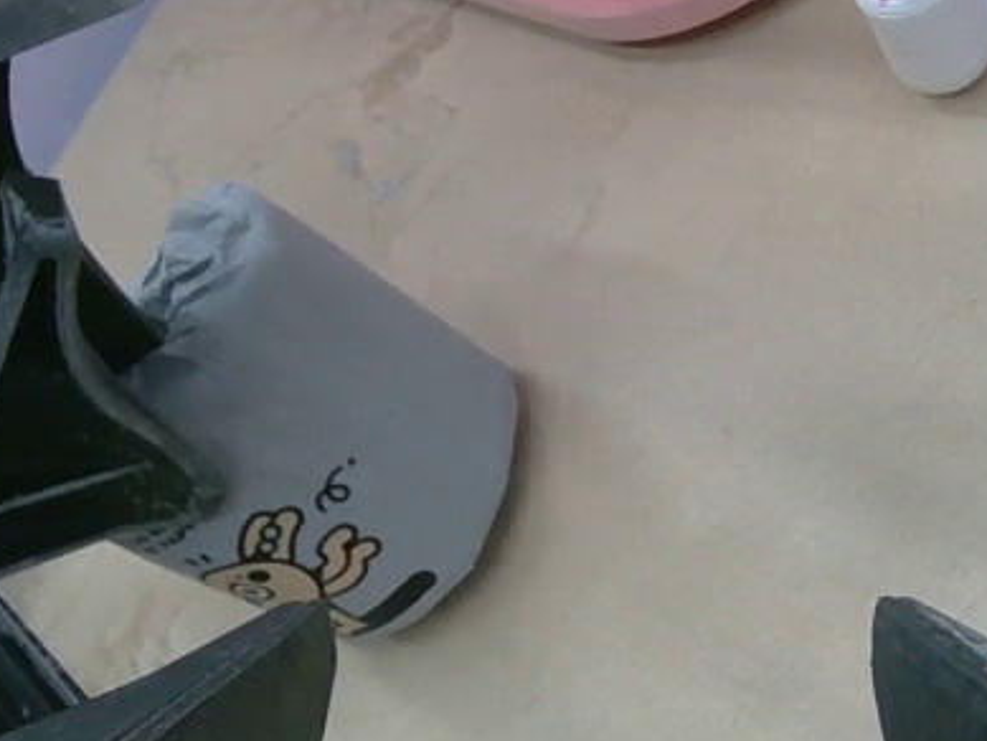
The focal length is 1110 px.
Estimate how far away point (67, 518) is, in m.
0.27
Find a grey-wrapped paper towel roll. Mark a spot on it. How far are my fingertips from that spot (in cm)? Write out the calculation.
Where the fingertips would meet: pixel (593, 609), depth ≈ 14.6 cm
Grey-wrapped paper towel roll: pixel (348, 409), depth ≈ 31.4 cm
Ahead = object depth − fingertip depth = 31.4 − 14.6 = 16.8 cm
Right of the fingertips ≈ -7.2 cm
Down from the fingertips ≈ -1.5 cm
Distance = √(ahead² + right² + down²) = √(16.8² + (-7.2)² + (-1.5)²) = 18.3 cm
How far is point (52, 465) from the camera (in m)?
0.26
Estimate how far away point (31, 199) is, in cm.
22.0
